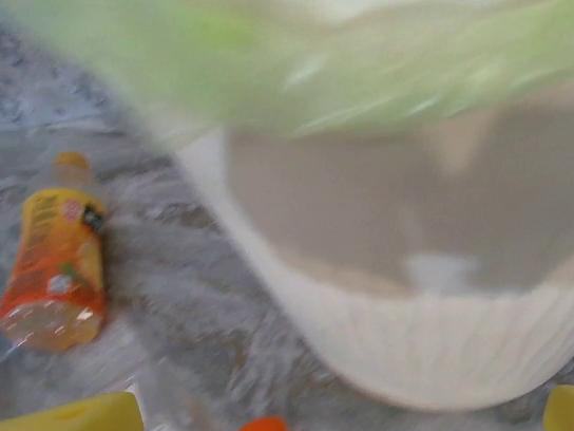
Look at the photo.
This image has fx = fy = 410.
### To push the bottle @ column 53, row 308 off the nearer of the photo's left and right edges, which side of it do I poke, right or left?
right

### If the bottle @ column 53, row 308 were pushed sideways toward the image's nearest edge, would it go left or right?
left

